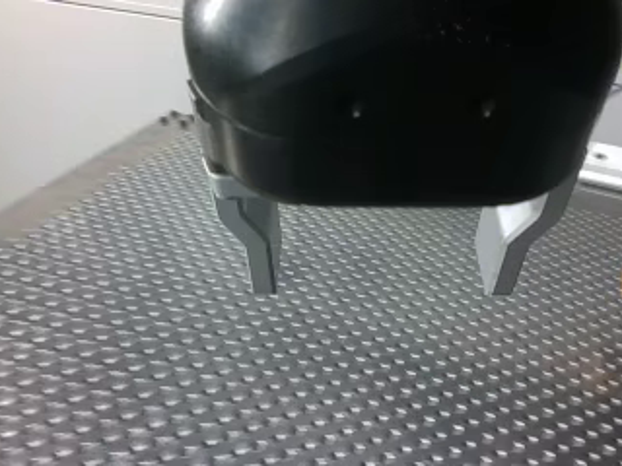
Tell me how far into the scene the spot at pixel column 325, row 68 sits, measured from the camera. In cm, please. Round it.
approx. 8 cm

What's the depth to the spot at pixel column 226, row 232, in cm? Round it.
approx. 60 cm

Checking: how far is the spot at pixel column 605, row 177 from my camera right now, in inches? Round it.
approx. 14 in

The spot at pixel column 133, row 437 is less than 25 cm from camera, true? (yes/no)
no

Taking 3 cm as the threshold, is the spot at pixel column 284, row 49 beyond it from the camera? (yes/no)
yes

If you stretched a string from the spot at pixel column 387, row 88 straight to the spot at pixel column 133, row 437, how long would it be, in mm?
approx. 358 mm

